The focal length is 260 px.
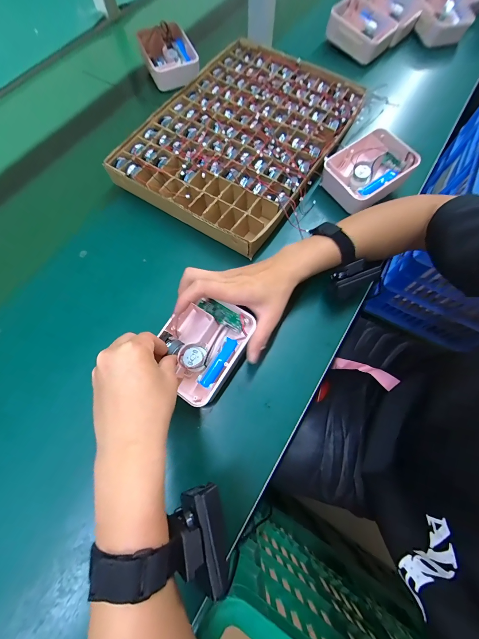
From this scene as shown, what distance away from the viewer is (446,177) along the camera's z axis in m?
0.58

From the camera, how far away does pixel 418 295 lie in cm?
63.2

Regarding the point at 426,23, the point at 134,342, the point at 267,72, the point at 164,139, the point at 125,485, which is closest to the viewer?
the point at 125,485

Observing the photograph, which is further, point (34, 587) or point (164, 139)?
point (164, 139)

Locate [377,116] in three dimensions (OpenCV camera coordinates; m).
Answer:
(0.293, -0.431, 0.550)

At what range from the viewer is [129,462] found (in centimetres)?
19.7

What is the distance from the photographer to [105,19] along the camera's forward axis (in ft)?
2.17

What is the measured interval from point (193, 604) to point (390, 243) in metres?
0.45

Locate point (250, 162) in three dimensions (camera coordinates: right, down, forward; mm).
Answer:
(19, -257, 425)

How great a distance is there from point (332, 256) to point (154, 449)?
0.951 ft

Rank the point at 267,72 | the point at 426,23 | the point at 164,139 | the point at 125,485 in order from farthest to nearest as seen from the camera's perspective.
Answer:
the point at 426,23, the point at 267,72, the point at 164,139, the point at 125,485

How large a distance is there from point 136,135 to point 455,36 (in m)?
0.88

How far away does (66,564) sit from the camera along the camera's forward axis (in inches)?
11.19

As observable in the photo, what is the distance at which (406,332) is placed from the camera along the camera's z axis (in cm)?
72.4

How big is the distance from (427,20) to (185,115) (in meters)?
0.69

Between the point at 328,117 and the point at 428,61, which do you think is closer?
the point at 328,117

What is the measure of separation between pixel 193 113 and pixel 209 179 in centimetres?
14.9

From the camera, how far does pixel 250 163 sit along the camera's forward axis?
0.42 meters

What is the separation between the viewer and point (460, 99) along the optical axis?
70.1 centimetres

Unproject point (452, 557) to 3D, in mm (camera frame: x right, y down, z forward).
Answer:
(176, 196, 214)

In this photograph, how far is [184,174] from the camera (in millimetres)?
421

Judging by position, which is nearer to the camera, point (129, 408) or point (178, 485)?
point (129, 408)

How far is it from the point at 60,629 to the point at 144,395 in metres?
0.27
